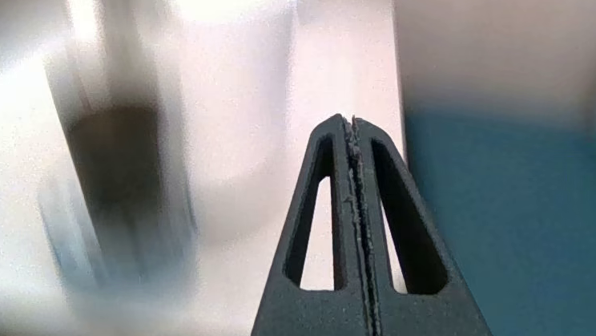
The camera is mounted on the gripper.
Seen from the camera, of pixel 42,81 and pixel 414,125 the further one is pixel 414,125.
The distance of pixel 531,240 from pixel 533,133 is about 42.0cm.
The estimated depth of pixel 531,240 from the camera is 95.1cm.
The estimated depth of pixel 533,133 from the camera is 127.4cm.
